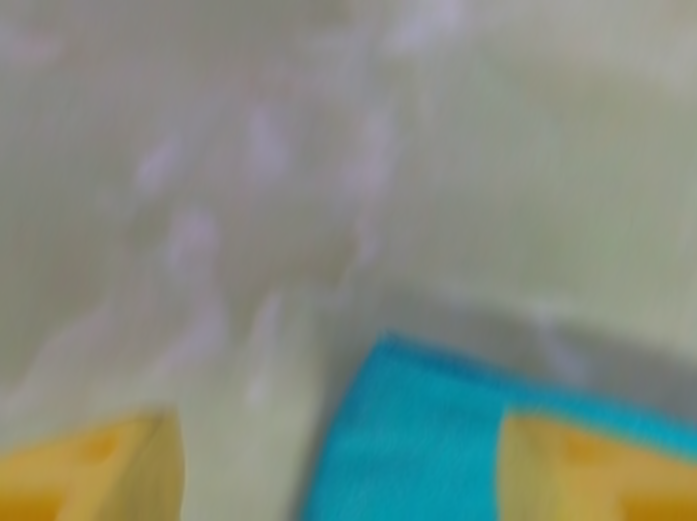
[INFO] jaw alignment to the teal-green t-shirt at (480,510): Right: 2.3 centimetres; down: 3.5 centimetres.
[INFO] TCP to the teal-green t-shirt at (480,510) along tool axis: 1.0 centimetres.
